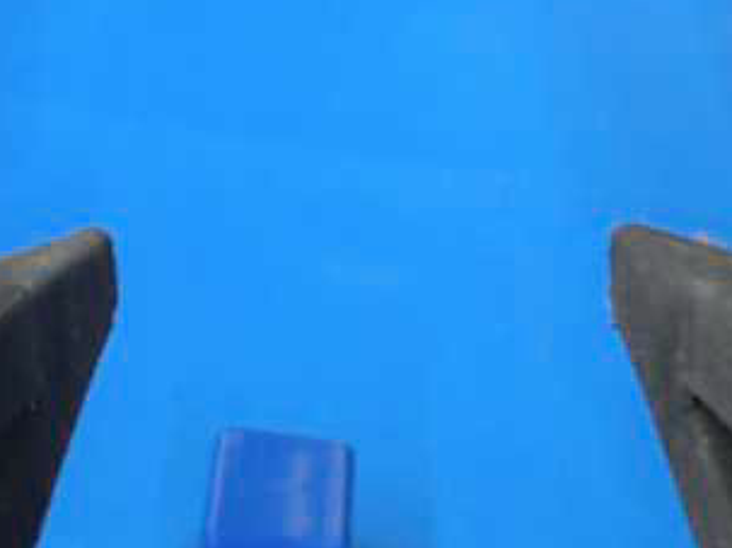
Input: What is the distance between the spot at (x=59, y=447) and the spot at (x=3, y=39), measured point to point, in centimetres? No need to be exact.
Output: ~49 centimetres
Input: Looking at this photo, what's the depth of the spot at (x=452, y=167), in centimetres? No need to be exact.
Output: ~60 centimetres
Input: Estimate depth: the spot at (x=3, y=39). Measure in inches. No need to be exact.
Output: ~24 inches
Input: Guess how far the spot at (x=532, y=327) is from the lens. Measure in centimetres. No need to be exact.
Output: ~55 centimetres
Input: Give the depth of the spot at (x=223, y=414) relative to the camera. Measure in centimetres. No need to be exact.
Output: ~49 centimetres
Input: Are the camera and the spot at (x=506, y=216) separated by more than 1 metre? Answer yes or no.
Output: no
